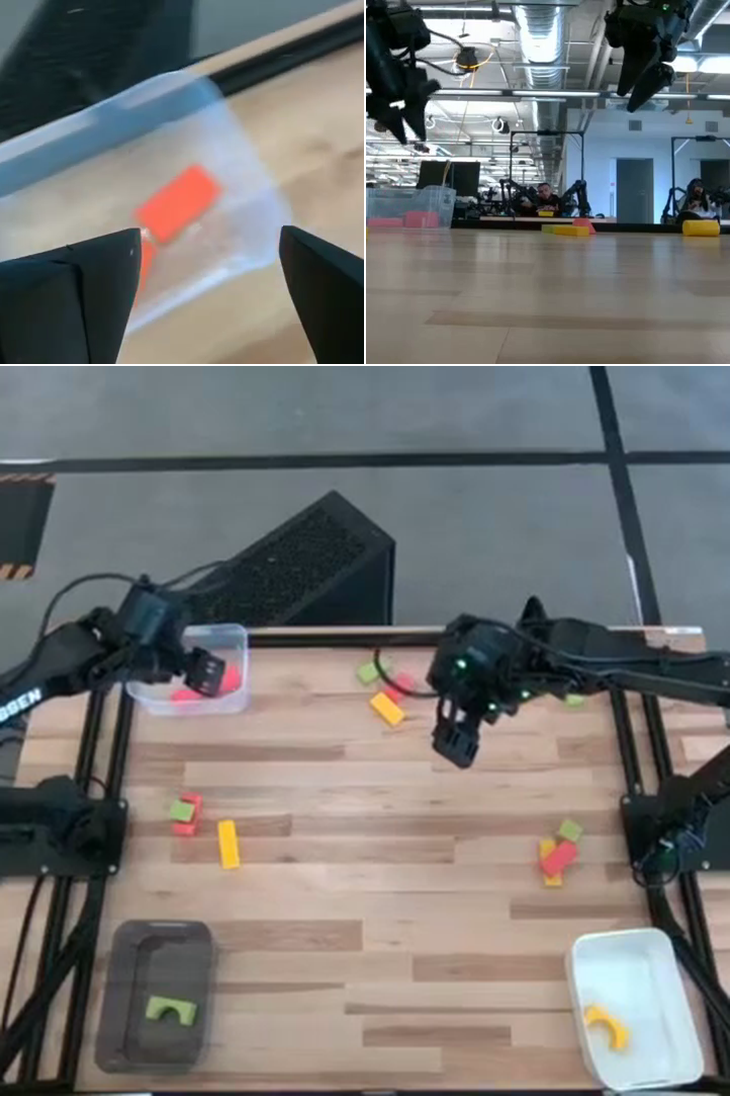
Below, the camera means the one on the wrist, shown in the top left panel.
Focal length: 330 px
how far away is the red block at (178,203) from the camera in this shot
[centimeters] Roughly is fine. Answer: 24 centimeters
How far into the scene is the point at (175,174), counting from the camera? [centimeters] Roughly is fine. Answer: 28 centimeters
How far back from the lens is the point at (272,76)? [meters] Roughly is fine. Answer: 0.31 meters
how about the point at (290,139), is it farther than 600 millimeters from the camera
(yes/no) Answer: No
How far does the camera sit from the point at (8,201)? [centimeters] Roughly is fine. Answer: 27 centimeters
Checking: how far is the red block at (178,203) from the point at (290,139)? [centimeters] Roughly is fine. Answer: 13 centimeters
